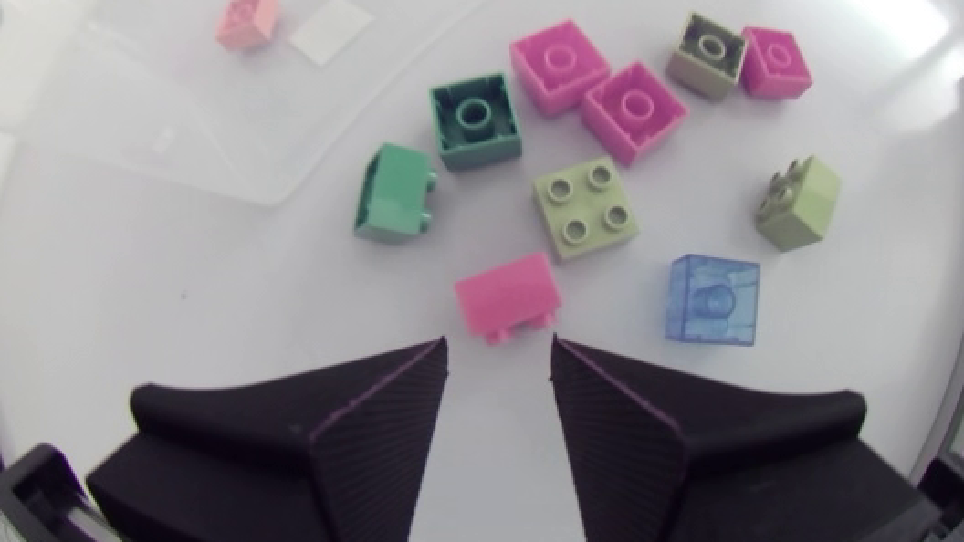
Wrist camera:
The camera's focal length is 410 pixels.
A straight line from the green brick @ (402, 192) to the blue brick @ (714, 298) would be 0.118 m long.
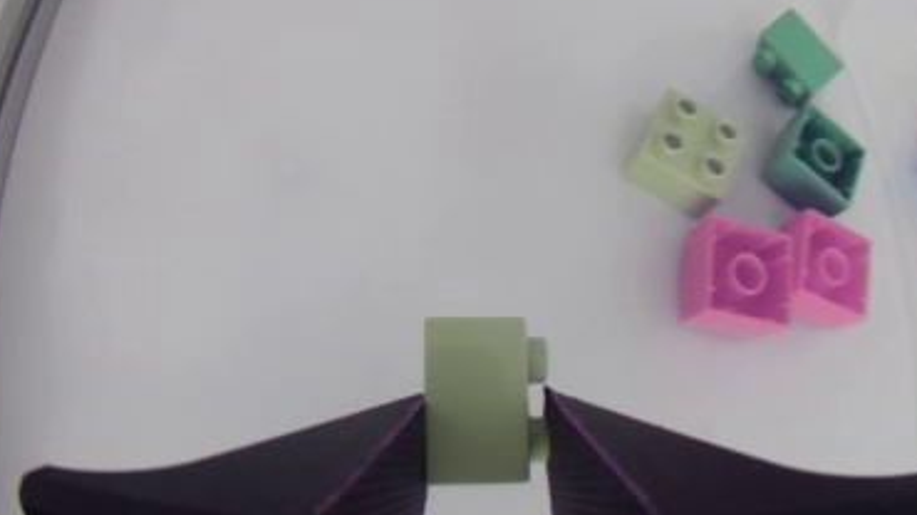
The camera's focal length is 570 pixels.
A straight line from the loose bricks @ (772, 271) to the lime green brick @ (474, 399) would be 0.119 m long.
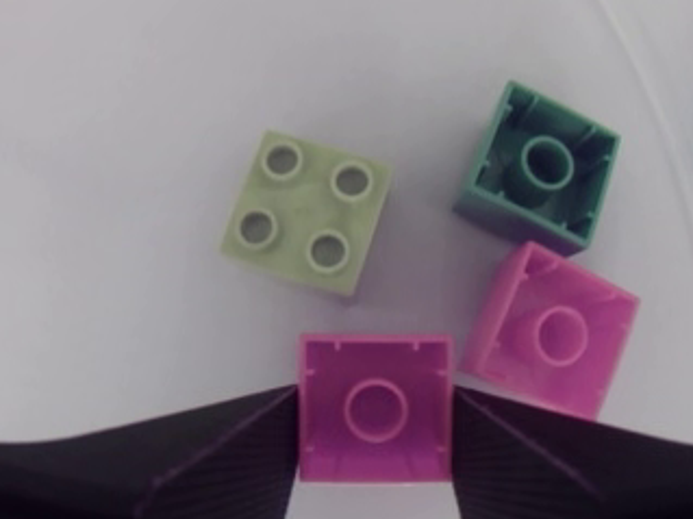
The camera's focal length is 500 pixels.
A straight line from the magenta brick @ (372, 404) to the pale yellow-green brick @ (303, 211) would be 0.044 m long.
